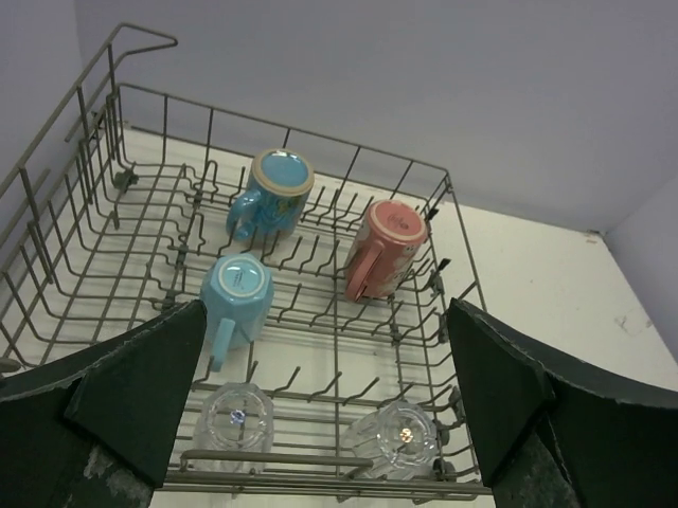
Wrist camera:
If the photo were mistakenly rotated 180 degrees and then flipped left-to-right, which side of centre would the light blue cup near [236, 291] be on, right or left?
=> left
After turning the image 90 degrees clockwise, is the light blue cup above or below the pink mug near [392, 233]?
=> above
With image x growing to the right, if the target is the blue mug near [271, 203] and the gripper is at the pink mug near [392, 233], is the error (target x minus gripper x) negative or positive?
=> negative
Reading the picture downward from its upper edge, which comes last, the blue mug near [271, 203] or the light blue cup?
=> the light blue cup
